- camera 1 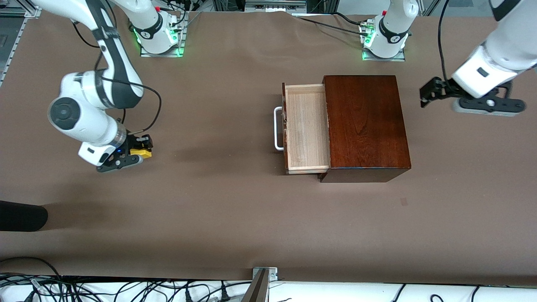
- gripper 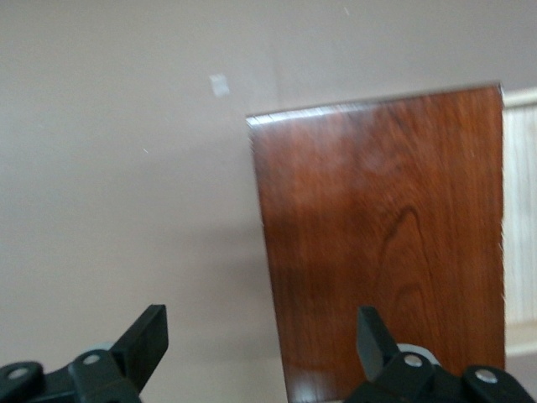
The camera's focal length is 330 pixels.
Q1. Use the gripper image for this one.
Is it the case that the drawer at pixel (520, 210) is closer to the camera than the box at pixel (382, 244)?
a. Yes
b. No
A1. b

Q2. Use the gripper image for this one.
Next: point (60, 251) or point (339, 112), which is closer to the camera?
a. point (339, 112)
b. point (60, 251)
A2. a

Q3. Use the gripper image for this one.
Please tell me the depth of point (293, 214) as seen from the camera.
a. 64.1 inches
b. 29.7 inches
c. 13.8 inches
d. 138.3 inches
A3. c

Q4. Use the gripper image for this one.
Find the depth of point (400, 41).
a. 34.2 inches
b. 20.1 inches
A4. b

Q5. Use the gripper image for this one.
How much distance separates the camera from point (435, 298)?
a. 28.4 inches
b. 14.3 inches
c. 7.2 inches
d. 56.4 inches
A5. b

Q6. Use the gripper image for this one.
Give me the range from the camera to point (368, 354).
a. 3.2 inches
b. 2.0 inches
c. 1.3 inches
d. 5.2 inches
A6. d

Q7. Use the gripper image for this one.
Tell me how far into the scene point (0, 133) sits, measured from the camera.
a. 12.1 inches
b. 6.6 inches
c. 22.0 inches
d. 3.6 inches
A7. c

